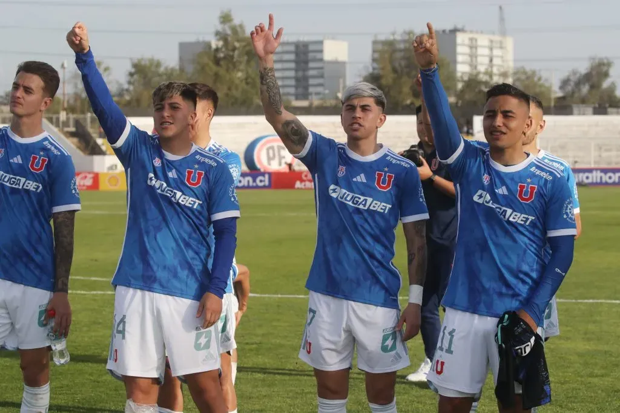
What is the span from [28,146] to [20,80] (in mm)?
437

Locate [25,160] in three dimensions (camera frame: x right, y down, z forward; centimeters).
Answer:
(-168, -27, 1028)

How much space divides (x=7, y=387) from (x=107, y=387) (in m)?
0.83

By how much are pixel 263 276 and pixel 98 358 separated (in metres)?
11.4

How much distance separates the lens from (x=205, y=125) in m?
12.3

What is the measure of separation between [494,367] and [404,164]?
1653mm

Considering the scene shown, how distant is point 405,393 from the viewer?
47.1 ft

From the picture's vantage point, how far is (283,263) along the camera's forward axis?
3109 cm

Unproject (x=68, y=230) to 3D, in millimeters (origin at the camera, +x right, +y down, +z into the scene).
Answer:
(-1443, 144, 10413)

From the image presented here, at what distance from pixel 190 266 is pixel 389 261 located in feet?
4.30

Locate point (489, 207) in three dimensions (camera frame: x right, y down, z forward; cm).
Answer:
(96, 0, 932)

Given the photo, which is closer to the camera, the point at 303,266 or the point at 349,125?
the point at 349,125

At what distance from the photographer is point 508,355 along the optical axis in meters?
8.90

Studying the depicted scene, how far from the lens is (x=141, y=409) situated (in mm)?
9217

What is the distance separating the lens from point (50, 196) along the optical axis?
1041 centimetres

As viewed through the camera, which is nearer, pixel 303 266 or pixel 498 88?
pixel 498 88

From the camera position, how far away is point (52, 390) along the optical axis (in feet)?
47.4

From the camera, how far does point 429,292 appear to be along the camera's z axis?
1448cm

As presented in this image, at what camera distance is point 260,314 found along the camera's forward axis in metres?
21.4

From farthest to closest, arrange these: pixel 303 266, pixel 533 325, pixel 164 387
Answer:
pixel 303 266 → pixel 164 387 → pixel 533 325

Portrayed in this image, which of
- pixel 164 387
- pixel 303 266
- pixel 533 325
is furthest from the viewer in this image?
pixel 303 266

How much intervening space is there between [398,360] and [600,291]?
49.2 feet
